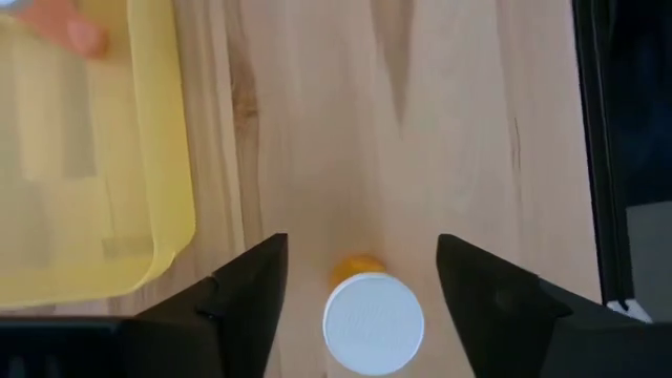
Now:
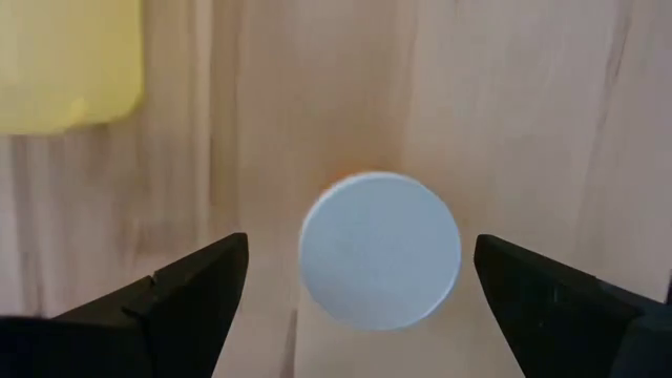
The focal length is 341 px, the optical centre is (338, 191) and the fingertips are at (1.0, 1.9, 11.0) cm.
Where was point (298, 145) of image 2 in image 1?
[311, 248]
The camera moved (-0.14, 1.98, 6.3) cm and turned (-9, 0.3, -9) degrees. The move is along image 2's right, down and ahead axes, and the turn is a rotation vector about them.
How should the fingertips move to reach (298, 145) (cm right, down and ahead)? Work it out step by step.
Same point in image 1: (311, 248)
Lens distortion: small
Corrected for the turn = (311, 248) rotated by (9, -0.3, 9) degrees = (305, 189)
Shift in y = 189 − 145 = 44 px
Pixels from centre = 189 − 191 = -2 px
Depth = (focal length × move down − pixels from centre × move ahead) ÷ shift = (341 × 1.98 − (-2) × 6.3) ÷ 44 = (675.18 − (-12.6)) ÷ 44 = 687.78 ÷ 44 = 15.6 cm
Right of the camera = (x − centre x) × depth ÷ focal length = (298 − 338) × 15.6 ÷ 341 = -1.8 cm
Down from the camera = (y − centre y) × depth ÷ focal length = (145 − 191) × 15.6 ÷ 341 = -2.1 cm
From the fingertips = (right, down, depth) − fingertips = (-1.8, -2.1, 15.6) − (1.0, 1.9, 11.0) = (-2.8, -4.0, 4.6) cm
Between the fingers? no
